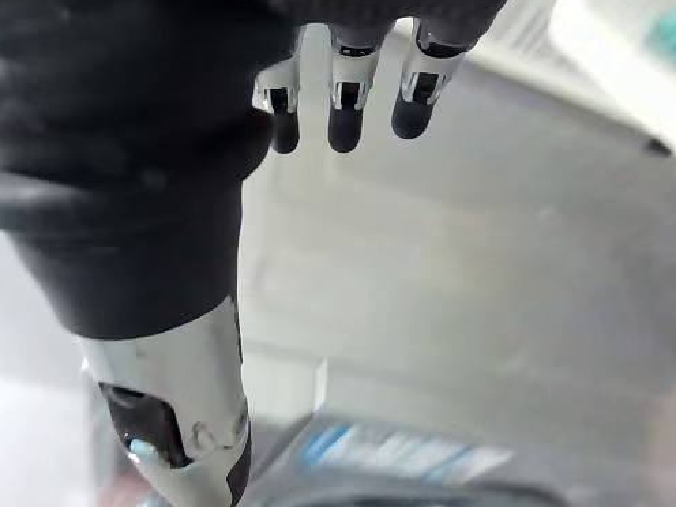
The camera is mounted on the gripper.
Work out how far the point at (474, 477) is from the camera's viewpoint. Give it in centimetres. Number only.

30.6

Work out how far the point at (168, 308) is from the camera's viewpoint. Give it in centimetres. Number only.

6.0

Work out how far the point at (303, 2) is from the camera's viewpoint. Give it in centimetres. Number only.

5.8

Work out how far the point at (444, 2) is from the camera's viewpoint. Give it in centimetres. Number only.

7.4

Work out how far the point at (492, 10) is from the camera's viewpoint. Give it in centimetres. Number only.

8.1

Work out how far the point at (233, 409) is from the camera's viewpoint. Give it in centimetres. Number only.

7.7

